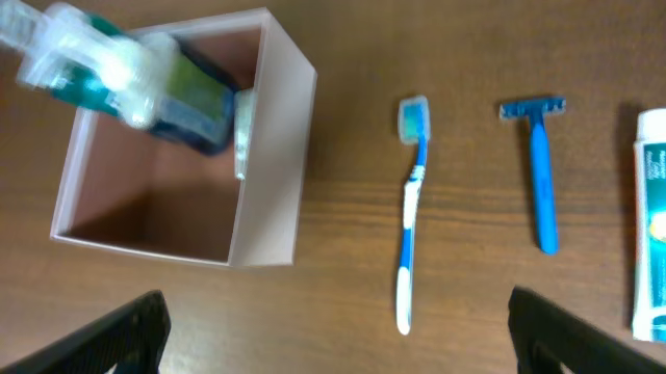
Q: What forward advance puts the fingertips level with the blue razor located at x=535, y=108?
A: ~18.1 cm
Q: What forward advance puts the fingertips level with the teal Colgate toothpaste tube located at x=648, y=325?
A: ~8.2 cm
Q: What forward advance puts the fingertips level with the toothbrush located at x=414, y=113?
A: ~21.0 cm
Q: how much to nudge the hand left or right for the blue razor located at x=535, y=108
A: 15.2 cm right
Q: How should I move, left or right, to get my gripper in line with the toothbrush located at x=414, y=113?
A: right
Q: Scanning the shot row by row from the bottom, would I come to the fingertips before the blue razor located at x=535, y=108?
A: yes
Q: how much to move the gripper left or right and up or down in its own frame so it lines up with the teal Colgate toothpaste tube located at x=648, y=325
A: 19.6 cm right / 9.4 cm down
